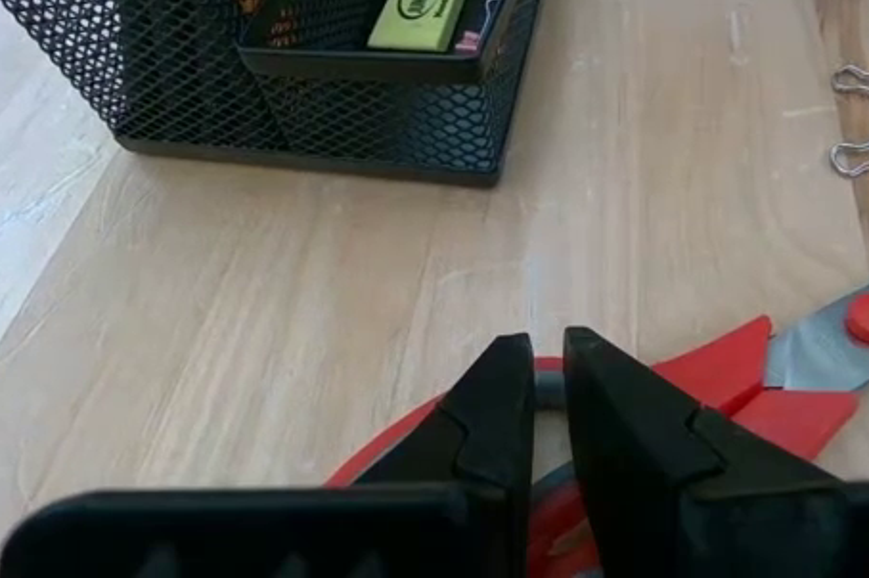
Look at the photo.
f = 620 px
Prompt: Is a right pan the correct fix for the red-handled steel scissors being off-centre? Return JSON.
Response: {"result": "yes"}

Prompt: If a zoomed-in crop is centered on the red-handled steel scissors and I want it on the yellow-green eraser instead, which way do I slide the crop, left or right? Return JSON.
Response: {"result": "left"}

Prompt: If you swept your eyes up from the bottom edge of the picture, which of the red-handled steel scissors or the yellow-green eraser would you come to first? Return JSON.
Response: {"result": "the red-handled steel scissors"}

